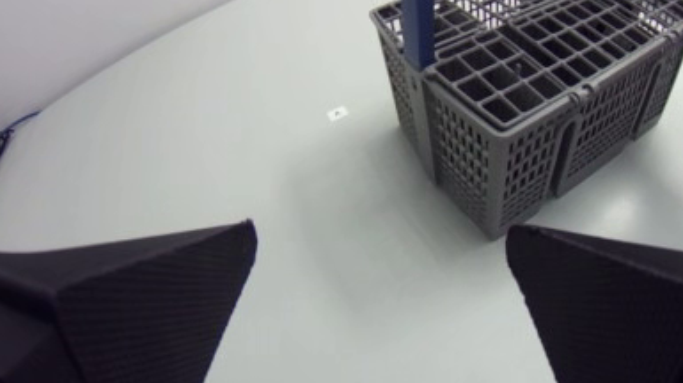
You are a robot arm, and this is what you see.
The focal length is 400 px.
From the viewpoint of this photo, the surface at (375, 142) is 35 centimetres away.
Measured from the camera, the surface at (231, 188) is 36 centimetres away.
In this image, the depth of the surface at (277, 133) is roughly 39 centimetres.
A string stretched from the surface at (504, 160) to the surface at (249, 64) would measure 37 centimetres.
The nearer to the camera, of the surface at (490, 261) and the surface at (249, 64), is the surface at (490, 261).
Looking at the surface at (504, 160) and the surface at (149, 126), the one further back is the surface at (149, 126).
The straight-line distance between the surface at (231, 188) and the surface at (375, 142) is 14 centimetres.
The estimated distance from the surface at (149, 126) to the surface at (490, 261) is 41 centimetres.
